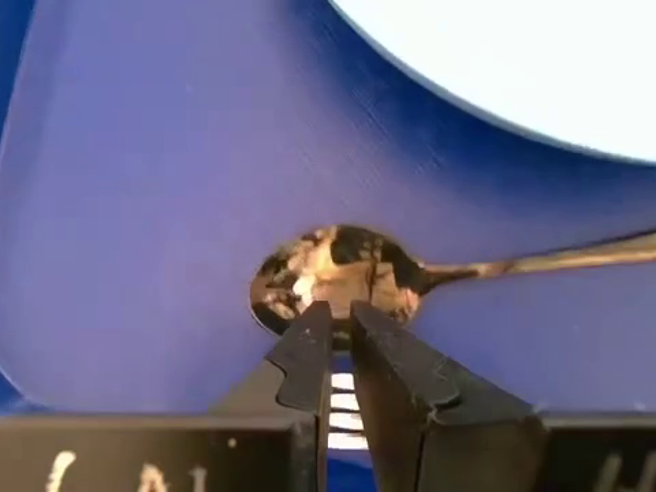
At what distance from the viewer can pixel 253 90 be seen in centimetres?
15.1

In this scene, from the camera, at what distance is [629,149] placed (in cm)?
13.6

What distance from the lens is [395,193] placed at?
0.147 m

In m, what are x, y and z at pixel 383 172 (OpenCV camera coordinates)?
(0.018, -0.024, 0.148)

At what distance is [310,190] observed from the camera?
0.480 feet

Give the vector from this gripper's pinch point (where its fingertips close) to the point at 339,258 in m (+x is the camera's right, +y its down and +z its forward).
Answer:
(0.001, -0.016, 0.032)

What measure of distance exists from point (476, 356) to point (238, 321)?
0.075 m

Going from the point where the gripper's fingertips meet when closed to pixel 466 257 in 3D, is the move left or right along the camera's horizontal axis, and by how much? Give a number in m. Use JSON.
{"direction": "right", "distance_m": 0.041}

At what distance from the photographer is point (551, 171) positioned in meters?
0.149

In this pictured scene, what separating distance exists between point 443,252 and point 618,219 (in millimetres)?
57

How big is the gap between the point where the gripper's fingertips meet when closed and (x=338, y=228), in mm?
43

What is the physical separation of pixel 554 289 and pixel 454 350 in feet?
0.122

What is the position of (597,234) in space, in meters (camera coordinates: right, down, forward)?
(0.085, -0.004, 0.146)

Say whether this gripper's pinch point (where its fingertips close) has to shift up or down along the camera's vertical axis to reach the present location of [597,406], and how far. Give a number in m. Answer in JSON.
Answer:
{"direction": "down", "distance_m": 0.029}

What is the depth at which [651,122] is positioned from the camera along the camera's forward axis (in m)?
0.140

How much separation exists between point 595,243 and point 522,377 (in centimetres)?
4.8

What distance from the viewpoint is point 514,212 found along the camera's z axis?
0.481 feet

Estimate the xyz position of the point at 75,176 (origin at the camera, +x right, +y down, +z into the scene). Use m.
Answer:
(-0.087, -0.024, 0.146)

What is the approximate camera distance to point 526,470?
3.7 centimetres

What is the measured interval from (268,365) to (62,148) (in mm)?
124

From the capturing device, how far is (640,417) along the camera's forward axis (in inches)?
1.42

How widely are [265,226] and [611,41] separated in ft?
0.415
